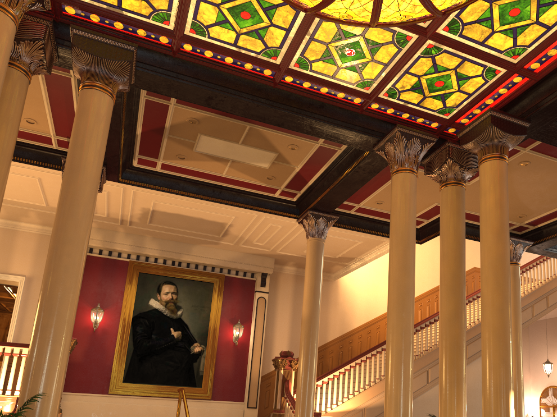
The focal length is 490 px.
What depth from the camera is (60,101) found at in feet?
25.0

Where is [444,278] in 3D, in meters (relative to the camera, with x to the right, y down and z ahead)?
(2.28, 0.94, 6.49)

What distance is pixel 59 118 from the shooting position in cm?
801

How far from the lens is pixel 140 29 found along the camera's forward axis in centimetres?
609

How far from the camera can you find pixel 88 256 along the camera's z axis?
42.3 ft

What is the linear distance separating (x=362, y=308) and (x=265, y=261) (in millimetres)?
3633

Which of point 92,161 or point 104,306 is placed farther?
point 104,306

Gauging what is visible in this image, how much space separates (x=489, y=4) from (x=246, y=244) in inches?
354

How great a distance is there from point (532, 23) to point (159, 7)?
3.94 m

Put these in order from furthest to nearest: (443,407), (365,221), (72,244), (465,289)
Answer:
1. (365,221)
2. (465,289)
3. (443,407)
4. (72,244)

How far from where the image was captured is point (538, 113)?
6.23 m

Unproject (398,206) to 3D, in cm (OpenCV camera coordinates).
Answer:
(161, -3, 657)

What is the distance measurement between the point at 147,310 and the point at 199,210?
3.50m

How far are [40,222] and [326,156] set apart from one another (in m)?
8.11

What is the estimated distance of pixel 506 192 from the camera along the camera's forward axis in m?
6.07

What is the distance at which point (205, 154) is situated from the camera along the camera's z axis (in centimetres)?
862

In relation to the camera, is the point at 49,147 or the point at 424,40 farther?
the point at 49,147

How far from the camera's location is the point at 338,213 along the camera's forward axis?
10307 mm

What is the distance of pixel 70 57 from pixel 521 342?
9.12 metres

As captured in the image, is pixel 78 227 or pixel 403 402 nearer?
pixel 78 227

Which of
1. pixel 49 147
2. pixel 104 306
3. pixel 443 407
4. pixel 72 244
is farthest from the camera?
pixel 104 306

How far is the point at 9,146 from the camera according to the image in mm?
5292

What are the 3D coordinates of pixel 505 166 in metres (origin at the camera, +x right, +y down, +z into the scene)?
(2.88, -0.53, 6.21)
